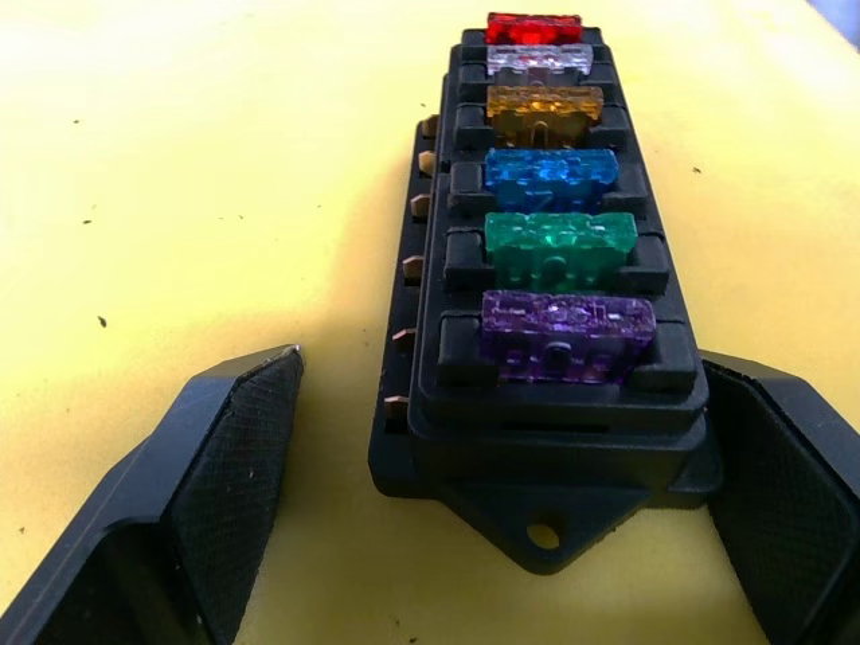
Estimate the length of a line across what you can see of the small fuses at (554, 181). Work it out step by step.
True span ~ 2.4 cm
Endpoints: (484, 181), (616, 181)
Span in the image = 616 - 484 = 132 px
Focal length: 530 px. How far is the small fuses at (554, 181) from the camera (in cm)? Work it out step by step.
Depth = focal length * true span / span in the image = 530 * 2.4 / 132 = 9.6 cm
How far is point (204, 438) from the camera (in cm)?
6.5
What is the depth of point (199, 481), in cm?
6.2
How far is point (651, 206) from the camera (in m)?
0.10
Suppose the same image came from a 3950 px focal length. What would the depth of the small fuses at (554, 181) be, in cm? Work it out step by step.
Depth = focal length * true span / span in the image = 3950 * 2.4 / 132 = 71.8 cm
